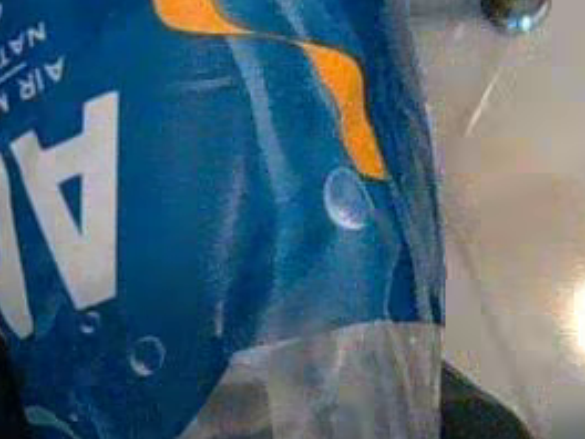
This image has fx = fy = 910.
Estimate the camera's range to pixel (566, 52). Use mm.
682

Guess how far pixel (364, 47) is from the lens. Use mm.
73

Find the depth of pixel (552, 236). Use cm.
65.7

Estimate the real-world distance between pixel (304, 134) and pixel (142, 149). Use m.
0.012

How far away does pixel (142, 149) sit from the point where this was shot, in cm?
6.5

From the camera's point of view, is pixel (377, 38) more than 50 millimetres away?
Yes.

